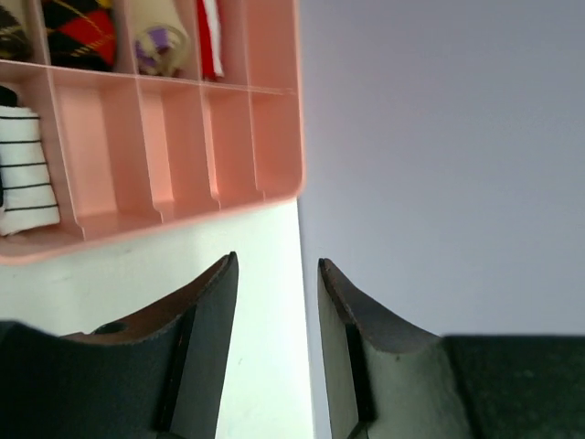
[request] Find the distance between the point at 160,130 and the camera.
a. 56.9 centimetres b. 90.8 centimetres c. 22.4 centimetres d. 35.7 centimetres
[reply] d
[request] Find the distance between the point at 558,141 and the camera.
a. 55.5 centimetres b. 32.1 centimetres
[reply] b
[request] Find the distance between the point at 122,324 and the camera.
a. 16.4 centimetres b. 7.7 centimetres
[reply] b
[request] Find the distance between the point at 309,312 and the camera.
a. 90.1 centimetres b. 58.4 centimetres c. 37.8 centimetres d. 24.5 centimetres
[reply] b
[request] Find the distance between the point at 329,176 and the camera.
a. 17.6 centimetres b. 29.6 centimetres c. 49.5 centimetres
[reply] c
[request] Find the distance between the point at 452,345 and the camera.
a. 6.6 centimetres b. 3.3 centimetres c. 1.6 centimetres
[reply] b
